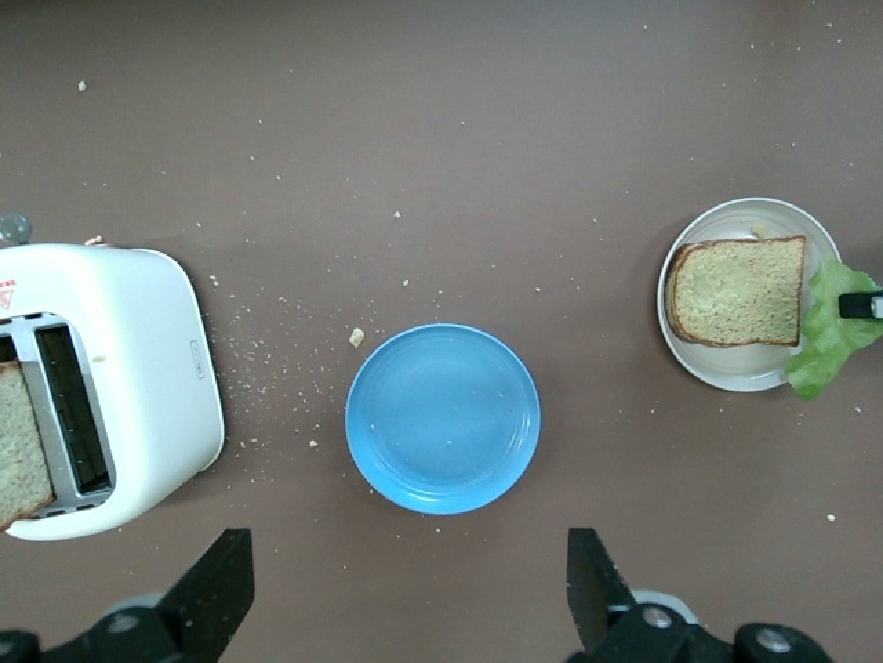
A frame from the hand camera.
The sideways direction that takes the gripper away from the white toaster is right.
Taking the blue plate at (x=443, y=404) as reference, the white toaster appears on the left side in the photo.
